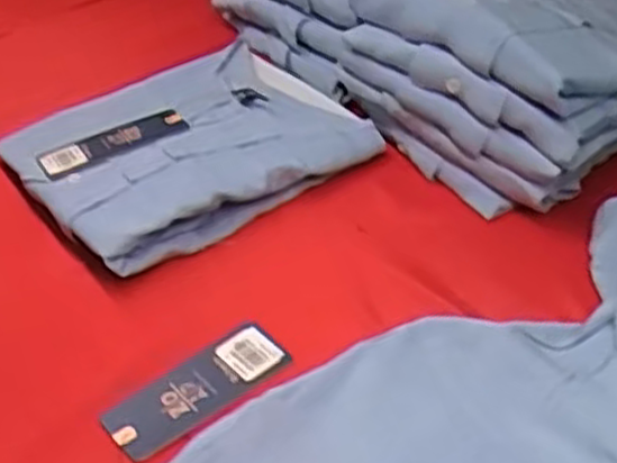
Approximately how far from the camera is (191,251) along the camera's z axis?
62.7cm

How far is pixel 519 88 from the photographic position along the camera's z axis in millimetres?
574

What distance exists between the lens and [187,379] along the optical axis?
53.6 centimetres

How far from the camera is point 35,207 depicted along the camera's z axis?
2.111 ft

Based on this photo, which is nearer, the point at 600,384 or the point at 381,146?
the point at 600,384

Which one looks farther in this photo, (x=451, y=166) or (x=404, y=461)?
(x=451, y=166)

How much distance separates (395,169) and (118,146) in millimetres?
219

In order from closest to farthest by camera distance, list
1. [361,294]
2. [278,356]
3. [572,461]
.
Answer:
[572,461] → [278,356] → [361,294]

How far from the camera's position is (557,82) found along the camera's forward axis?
552 millimetres

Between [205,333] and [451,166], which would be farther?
[451,166]

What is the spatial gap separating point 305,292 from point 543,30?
247 mm

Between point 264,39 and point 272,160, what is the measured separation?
19.7cm

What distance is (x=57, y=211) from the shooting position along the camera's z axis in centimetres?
62.3

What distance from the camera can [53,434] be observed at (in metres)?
0.508

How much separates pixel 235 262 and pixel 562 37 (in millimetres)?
277

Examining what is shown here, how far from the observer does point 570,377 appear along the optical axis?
51.5cm

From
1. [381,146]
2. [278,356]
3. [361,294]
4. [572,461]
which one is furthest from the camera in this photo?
[381,146]

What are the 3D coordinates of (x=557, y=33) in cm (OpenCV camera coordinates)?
(17.3, -13.8, 60.5)

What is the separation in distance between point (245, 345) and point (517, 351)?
0.170 metres

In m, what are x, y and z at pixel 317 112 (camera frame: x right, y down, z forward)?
(0.007, -0.099, 0.721)

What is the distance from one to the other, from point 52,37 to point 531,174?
1.688 ft

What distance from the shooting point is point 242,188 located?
634 mm

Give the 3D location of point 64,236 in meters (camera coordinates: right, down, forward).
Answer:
(-0.179, 0.004, 0.620)
